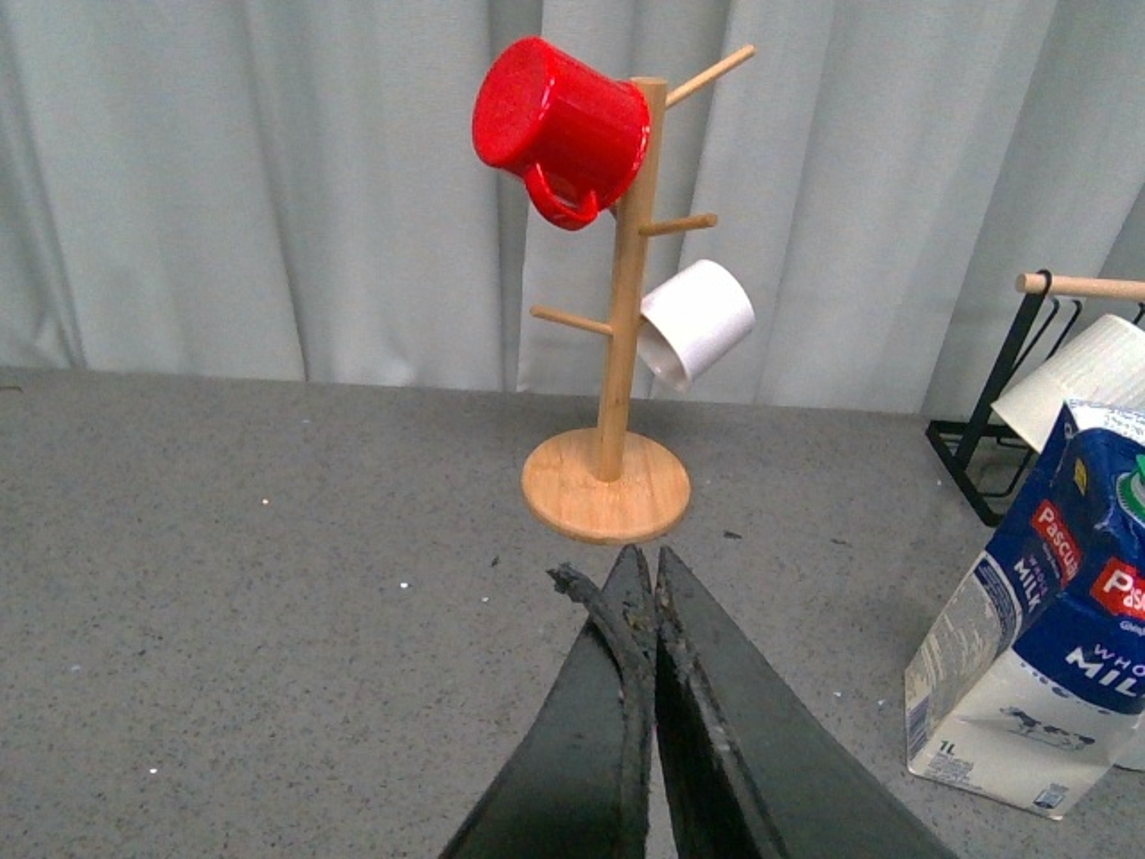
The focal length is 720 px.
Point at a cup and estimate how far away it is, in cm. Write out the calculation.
Pixel: (566, 126)
Endpoints: (479, 97), (636, 175)
Size in pixels = sqrt((636 - 479)**2 + (175 - 97)**2) = 175 px
True size ~ 9.3 cm
Distance from the camera = focal length * true size / size in pixels = 720 * 9.3 / 175 = 38.3 cm
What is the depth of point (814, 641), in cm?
45.1
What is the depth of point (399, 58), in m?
0.516
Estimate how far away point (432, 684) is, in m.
0.405
